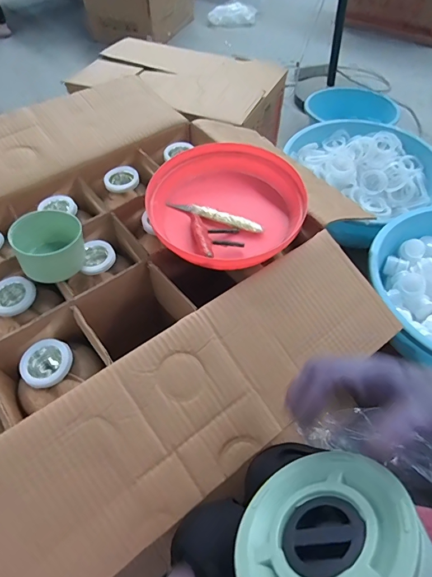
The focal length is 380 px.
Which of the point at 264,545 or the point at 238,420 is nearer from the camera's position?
the point at 264,545

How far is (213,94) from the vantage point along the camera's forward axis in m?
1.259

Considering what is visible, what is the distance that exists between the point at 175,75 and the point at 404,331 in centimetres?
111.9

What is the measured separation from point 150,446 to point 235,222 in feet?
1.050

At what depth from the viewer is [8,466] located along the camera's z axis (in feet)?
1.234

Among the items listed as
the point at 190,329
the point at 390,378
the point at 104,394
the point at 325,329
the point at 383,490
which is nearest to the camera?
the point at 383,490

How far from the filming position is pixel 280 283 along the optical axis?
0.504 meters

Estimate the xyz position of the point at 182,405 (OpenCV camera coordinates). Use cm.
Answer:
(-3.9, 13.3, 43.1)

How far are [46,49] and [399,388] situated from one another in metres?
2.638

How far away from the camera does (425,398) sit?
11.18 inches

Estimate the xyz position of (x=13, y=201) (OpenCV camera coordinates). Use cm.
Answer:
(-32.2, -13.8, 60.3)

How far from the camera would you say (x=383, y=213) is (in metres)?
0.831

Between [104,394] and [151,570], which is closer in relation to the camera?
[104,394]

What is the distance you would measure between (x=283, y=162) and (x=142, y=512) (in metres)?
0.493

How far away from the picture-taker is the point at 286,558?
0.866ft

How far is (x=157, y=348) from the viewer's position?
0.443m

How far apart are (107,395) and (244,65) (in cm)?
117.9

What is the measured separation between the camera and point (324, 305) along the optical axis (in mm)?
512

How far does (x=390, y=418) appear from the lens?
0.284 m

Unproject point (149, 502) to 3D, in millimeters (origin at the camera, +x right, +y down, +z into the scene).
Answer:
(-70, 223, 396)

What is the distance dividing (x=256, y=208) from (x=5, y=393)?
43.1cm

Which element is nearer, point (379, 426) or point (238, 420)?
point (379, 426)

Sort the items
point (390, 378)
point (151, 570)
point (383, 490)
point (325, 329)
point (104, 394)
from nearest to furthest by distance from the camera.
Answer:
point (383, 490) → point (390, 378) → point (104, 394) → point (325, 329) → point (151, 570)
